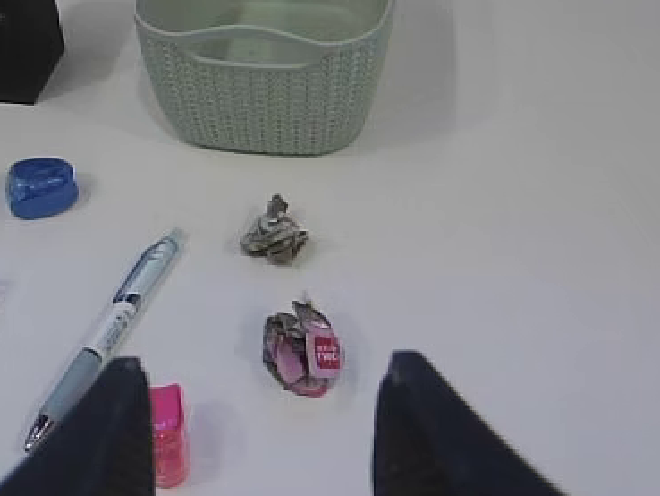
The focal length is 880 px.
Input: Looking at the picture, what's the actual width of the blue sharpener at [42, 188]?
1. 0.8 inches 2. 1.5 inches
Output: 2
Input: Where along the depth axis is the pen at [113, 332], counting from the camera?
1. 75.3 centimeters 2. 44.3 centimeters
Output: 2
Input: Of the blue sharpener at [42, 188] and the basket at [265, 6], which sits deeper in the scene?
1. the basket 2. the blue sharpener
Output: 1
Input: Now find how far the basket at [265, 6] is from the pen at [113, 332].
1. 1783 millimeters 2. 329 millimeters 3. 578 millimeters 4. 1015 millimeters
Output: 2
